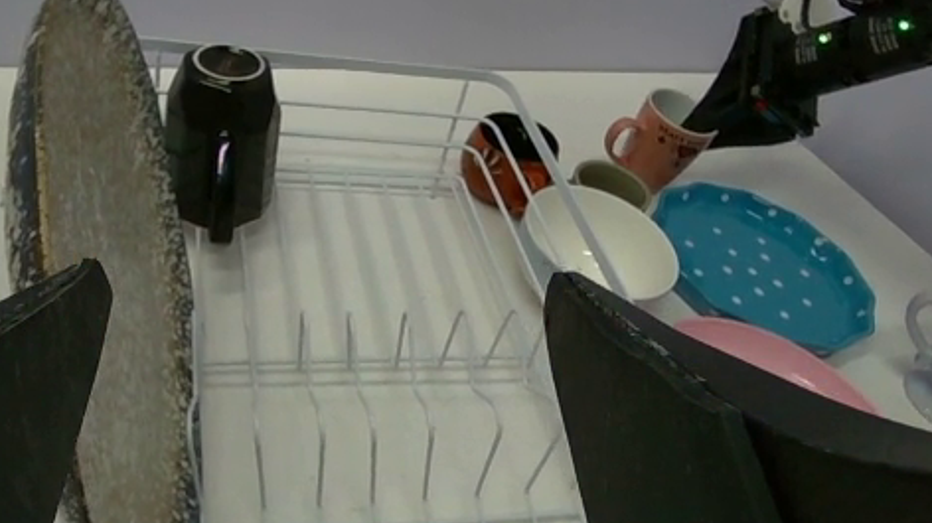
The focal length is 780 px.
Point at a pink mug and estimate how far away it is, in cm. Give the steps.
Position in the image: (662, 149)
Opposite edges: (638, 114), (688, 164)
Size in the image = √((688 − 638)² + (164 − 114)²) = 71 px
True size ≈ 6.6 cm
Depth = focal length × true size ÷ size in the image = 780 × 6.6 ÷ 71 = 72.5 cm
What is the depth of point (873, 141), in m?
0.860
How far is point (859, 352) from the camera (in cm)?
63.1
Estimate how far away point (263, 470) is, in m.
0.442
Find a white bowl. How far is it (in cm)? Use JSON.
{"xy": [640, 253], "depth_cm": 59.4}
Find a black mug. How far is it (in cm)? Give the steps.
Position in the image: (224, 115)
Opposite edges: (223, 46), (223, 243)
Size in the image = 243 − 46 = 197 px
True size ≈ 13.2 cm
Depth = focal length × true size ÷ size in the image = 780 × 13.2 ÷ 197 = 52.3 cm
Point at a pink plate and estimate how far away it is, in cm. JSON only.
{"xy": [806, 366], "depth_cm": 57.1}
